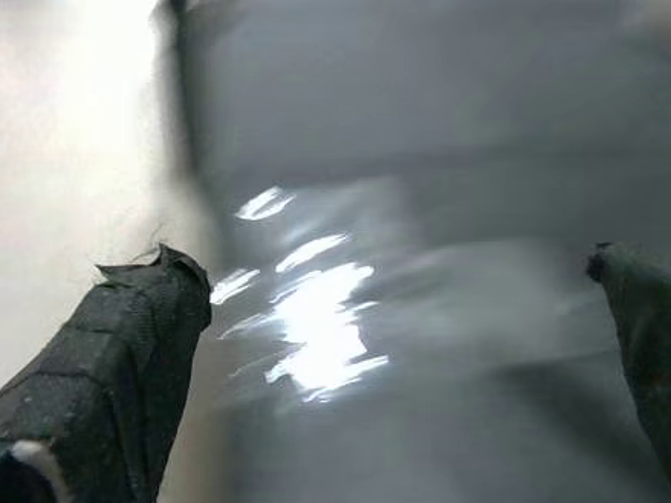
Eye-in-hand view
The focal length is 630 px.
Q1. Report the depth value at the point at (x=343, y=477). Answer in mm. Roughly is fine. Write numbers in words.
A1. One hundred seventy-four millimetres.

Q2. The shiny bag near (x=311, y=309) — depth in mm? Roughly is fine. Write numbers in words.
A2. Two hundred twenty-four millimetres.

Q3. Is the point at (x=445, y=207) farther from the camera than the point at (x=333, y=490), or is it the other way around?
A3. The point at (x=445, y=207).

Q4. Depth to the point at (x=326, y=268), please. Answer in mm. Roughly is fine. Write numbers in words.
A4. Two hundred forty-two millimetres.

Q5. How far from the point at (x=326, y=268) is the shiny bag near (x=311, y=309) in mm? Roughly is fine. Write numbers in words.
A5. Twenty-four millimetres.

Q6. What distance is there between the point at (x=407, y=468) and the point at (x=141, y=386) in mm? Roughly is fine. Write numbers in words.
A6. One hundred seventeen millimetres.

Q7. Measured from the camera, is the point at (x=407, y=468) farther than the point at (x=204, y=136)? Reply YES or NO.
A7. NO.

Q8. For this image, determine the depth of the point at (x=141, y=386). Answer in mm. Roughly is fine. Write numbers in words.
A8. Seventy-six millimetres.

